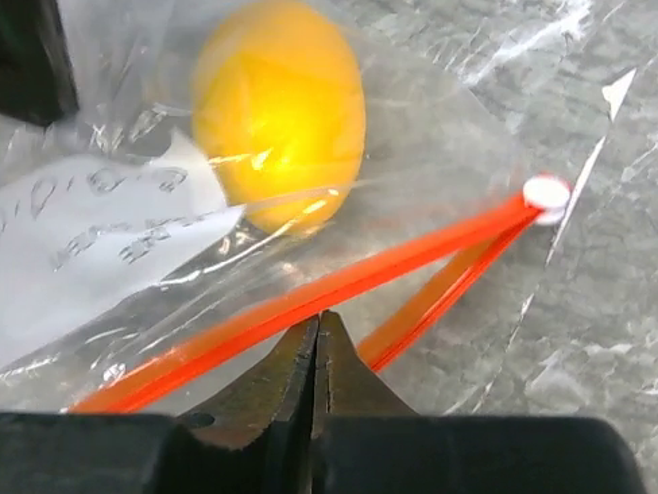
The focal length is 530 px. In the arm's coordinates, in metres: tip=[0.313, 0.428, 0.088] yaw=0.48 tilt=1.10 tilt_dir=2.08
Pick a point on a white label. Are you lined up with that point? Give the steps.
White label: at (60, 246)
Going straight down, the gripper lands at: (337, 341)
Gap right in the image ≈ -0.118 m
Gap up in the image ≈ 0.040 m
Image right, in the arm's axes = (cos(yaw), sin(yaw)) = (cos(0.48), sin(0.48)) = (0.887, 0.462)
Image up, in the arm's axes = (-sin(yaw), cos(yaw)) = (-0.462, 0.887)
Move = gap right × image right + gap up × image up = -0.118 × (0.887, 0.462) + 0.040 × (-0.462, 0.887) = (-0.123, -0.019) m
Target = tip + move = (0.313, 0.428) + (-0.123, -0.019) = (0.190, 0.409) m
Length of the move = √((-0.123)² + (-0.019)²) = 0.124 m
Lined up (within 0.02 m)? 0.124 ≥ 0.02, so no
